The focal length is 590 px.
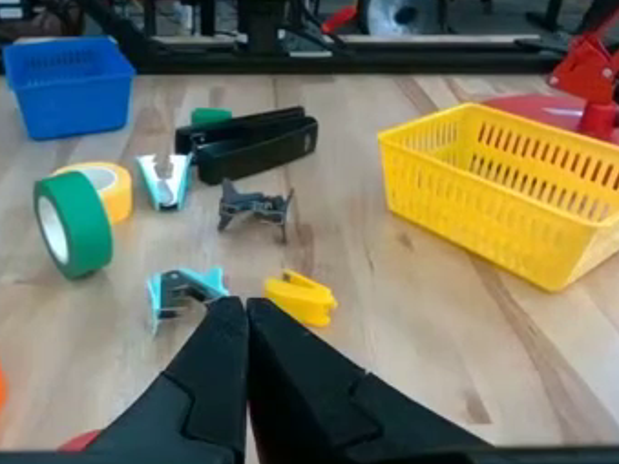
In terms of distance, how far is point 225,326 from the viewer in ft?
0.299

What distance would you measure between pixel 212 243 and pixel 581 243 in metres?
0.211

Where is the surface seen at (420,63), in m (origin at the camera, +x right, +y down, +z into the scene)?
(0.127, -0.200, 0.737)

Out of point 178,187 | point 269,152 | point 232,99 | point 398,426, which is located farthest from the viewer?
point 232,99

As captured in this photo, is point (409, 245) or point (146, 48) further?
point (146, 48)

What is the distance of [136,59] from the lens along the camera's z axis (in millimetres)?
693

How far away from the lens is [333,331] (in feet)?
1.080

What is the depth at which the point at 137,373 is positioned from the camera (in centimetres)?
28.7

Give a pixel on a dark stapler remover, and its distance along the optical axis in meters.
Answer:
[252,207], 0.409 meters

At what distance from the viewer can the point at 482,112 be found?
1.558 ft

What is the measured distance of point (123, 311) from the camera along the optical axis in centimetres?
32.5

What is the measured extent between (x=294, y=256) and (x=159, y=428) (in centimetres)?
32.7

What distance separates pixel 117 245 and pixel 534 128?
0.993ft

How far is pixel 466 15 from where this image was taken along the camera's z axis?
4219mm

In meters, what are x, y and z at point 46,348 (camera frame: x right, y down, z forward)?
(-0.138, 0.061, 0.295)

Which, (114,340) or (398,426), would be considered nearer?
(398,426)

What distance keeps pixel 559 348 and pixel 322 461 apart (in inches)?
11.77

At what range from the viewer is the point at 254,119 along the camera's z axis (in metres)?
0.502
